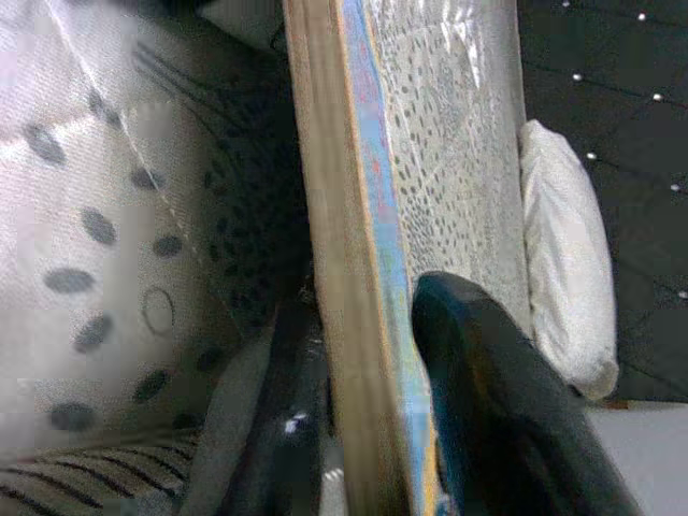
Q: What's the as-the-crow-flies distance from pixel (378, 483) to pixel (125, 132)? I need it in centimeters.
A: The vector from pixel (378, 483) to pixel (125, 132) has a length of 8.4 cm.
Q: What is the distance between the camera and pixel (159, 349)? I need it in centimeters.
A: The camera sees pixel (159, 349) at a depth of 9.3 cm.
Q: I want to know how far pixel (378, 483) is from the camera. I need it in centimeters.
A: Pixel (378, 483) is at a depth of 7.2 cm.
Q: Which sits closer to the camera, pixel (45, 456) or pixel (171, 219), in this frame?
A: Out of pixel (45, 456) and pixel (171, 219), closest to the camera is pixel (45, 456).
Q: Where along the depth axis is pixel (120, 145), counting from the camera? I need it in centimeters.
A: In camera coordinates, pixel (120, 145) has a depth of 9.0 cm.
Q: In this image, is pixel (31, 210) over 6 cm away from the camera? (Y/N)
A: Y
